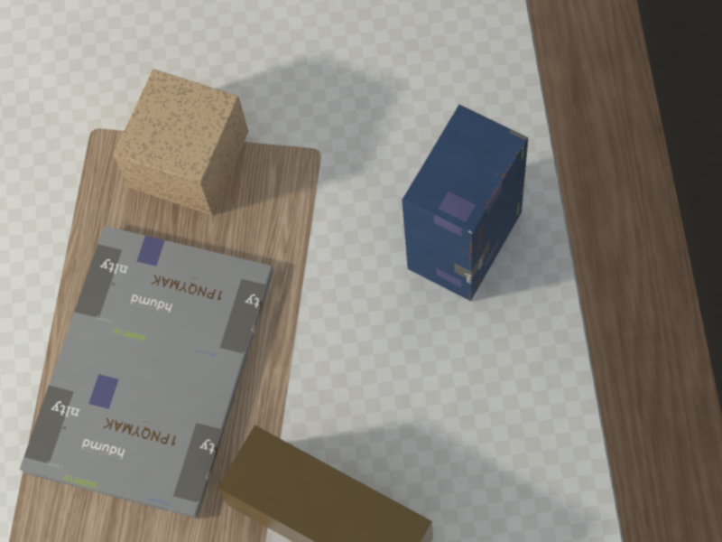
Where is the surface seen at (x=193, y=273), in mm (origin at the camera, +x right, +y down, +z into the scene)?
(-148, 2, 1484)

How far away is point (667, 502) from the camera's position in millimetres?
2324

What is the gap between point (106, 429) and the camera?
1.439m

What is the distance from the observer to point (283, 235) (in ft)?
4.937

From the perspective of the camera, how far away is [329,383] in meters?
1.455

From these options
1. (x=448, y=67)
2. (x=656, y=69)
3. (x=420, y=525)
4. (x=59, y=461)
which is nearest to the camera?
(x=420, y=525)

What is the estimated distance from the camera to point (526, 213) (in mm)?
1499

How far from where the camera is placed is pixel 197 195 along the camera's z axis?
1.479 m

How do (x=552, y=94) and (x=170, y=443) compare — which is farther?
(x=552, y=94)

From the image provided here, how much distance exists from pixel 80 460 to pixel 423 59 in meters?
0.482

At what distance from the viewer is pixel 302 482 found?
1.356 metres

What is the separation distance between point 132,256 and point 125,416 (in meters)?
0.148

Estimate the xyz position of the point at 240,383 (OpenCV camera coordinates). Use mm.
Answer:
(-105, 98, 1459)

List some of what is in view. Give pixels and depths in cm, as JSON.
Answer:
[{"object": "block", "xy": [312, 498], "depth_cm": 135.1}, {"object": "box", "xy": [181, 141], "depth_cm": 146.0}]

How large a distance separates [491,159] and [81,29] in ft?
1.523

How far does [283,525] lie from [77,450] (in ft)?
0.676

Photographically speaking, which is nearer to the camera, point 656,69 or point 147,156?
point 147,156

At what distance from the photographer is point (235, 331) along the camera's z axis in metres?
1.463
